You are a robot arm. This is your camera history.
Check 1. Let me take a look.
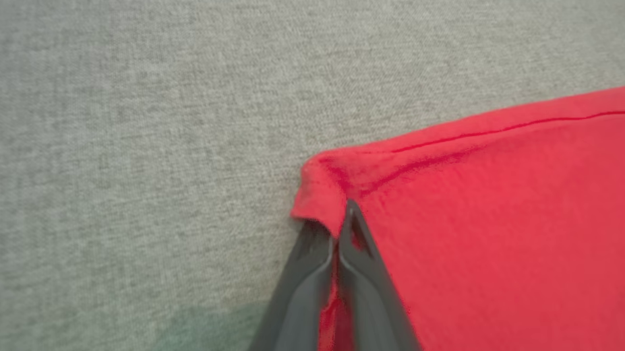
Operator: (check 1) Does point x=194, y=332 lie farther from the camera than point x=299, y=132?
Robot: No
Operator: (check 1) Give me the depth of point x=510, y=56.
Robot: Roughly 13.5 centimetres
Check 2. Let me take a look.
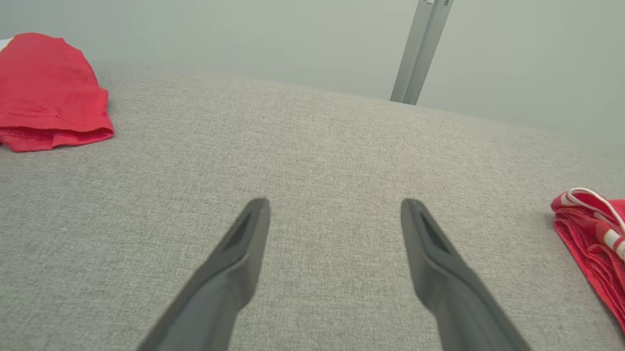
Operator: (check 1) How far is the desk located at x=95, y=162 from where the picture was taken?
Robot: Roughly 9.1 centimetres
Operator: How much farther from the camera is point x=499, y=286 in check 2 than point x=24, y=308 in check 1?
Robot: 13.5 centimetres
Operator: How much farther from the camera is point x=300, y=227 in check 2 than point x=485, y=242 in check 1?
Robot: 12.8 centimetres
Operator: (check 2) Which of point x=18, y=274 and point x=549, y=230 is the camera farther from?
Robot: Point x=549, y=230
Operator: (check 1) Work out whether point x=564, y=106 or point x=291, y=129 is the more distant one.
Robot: Point x=564, y=106
